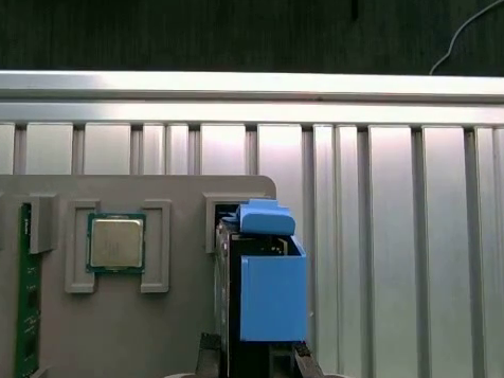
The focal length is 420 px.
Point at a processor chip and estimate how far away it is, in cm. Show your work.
Location: (115, 234)
Endpoints: (115, 214), (115, 271)
Apparent size = 271 − 214 = 57 px
Actual size ≈ 3.6 cm
Distance = focal length × actual size ÷ apparent size = 420 × 3.6 ÷ 57 = 26.5 cm
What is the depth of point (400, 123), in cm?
30.0
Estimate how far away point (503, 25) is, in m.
1.195
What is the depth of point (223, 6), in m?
1.133
